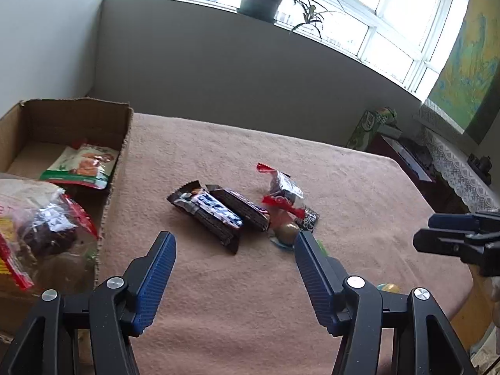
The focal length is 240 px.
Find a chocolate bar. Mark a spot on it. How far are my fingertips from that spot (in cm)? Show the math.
Where the fingertips would meet: at (235, 235), depth: about 13.1 cm
Chocolate bar: at (249, 212), depth: about 23.9 cm
Forward = object depth - fingertip depth = 23.9 - 13.1 = 10.8 cm
Right of the fingertips: about 1.5 cm
Down from the fingertips: about 0.5 cm
Straight-line distance = sqrt(forward^2 + right^2 + down^2) = sqrt(10.8^2 + 1.5^2 + 0.5^2) = 10.9 cm
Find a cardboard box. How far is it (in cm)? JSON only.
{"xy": [44, 129], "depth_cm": 23.5}
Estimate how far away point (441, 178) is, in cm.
95.4
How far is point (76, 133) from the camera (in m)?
0.252
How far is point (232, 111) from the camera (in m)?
0.851
